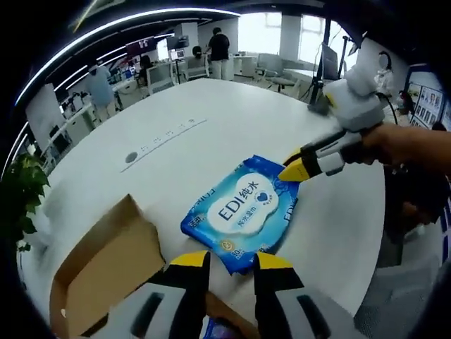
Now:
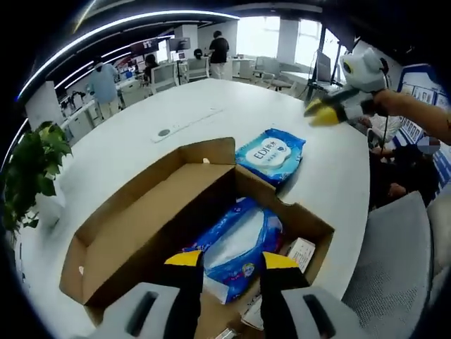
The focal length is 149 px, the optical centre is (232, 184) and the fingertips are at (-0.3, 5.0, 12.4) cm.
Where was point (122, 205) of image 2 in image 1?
[88, 254]
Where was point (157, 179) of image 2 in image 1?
[112, 233]
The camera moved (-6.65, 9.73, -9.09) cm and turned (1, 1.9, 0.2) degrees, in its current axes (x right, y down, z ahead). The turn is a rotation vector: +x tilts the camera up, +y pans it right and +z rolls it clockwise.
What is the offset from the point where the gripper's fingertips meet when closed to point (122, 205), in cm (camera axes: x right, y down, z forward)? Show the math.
In image 1: (88, 254)
Lens distortion: too large to triangulate
Depth by eye ≈ 22.0 cm
Right of the camera ≈ -20.6 cm
Down from the camera ≈ 3.8 cm
Offset = (right, down, depth) - fingertips = (-20.6, 3.8, 22.0) - (-0.3, 5.0, 12.4) = (-20.3, -1.2, 9.6) cm
If I closed now, would that point be between the fingertips? no
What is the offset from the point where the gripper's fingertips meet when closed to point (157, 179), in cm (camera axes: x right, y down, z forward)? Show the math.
In image 1: (112, 233)
Lens distortion: too large to triangulate
Depth by eye ≈ 26.6 cm
Right of the camera ≈ -14.7 cm
Down from the camera ≈ -1.0 cm
Offset = (right, down, depth) - fingertips = (-14.7, -1.0, 26.6) - (-0.3, 5.0, 12.4) = (-14.4, -6.0, 14.2) cm
If I closed now, would that point be between the fingertips? no
